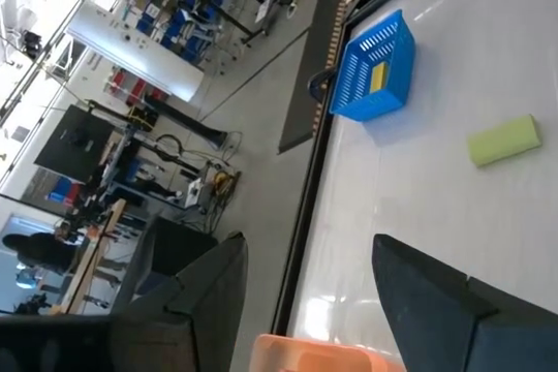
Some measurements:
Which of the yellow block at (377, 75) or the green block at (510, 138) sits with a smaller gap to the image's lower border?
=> The green block.
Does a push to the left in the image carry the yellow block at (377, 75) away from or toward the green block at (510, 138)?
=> Away from.
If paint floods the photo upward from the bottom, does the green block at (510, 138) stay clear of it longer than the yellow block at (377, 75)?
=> No.
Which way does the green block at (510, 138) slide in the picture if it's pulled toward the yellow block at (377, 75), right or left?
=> Left.
